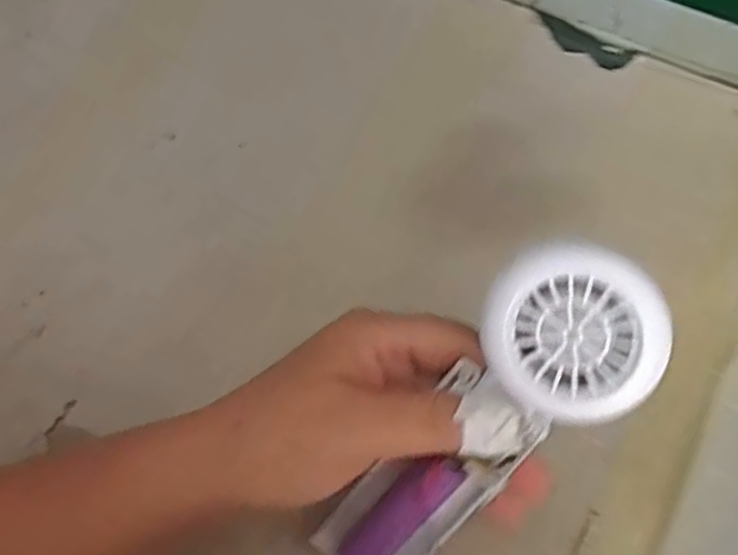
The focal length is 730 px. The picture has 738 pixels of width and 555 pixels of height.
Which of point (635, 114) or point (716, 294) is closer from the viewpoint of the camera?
point (716, 294)

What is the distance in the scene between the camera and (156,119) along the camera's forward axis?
1.330 ft

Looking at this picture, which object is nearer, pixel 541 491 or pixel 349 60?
pixel 541 491

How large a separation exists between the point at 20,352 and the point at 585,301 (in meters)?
0.273

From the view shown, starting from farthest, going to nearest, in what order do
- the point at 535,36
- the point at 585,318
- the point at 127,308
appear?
the point at 535,36
the point at 127,308
the point at 585,318

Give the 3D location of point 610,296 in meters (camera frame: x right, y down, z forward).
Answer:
(0.074, 0.005, 0.226)

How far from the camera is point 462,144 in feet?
1.298

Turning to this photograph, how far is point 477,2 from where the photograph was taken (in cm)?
42.0

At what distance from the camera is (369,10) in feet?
1.386

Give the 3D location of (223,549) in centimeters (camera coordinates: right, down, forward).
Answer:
(-6.1, 11.2, 31.9)

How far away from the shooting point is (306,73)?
42.0cm

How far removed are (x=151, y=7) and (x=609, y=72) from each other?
271 mm

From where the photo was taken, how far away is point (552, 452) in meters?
0.339

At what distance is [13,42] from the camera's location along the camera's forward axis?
42.3 cm

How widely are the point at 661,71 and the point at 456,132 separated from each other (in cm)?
12.0

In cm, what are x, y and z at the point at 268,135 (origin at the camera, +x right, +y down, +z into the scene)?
(-5.8, -8.2, 41.1)

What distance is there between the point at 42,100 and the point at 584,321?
14.33 inches

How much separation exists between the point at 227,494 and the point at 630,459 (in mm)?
179

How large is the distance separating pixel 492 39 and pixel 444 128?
0.064 meters

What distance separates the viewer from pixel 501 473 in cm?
27.3

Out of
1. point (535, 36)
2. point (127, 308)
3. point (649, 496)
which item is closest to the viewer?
point (649, 496)

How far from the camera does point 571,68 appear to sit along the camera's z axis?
1.322 feet

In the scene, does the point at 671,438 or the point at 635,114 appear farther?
the point at 635,114
